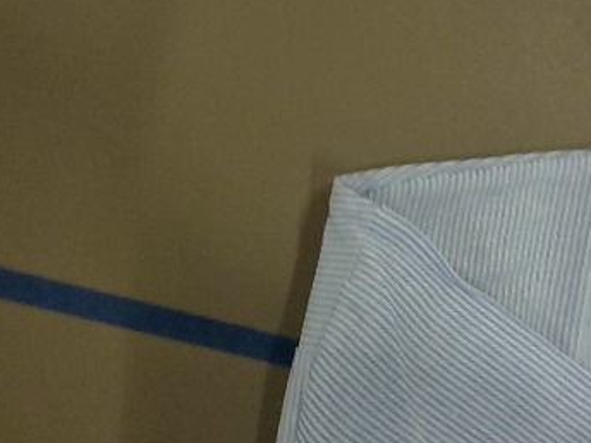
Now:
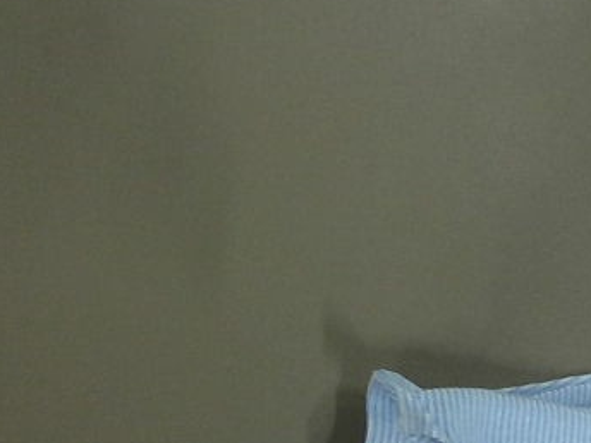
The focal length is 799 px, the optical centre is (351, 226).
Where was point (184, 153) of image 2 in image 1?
out of view
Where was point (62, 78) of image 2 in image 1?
out of view
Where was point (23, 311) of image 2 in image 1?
[87, 76]
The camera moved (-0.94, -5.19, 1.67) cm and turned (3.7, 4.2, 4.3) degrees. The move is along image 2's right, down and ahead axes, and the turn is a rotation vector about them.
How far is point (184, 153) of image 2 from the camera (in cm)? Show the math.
In image 1: out of view, so can't triangulate
Depth ~ 26.6 cm
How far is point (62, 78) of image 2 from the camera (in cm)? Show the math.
In image 1: out of view, so can't triangulate
Depth ~ 25.7 cm
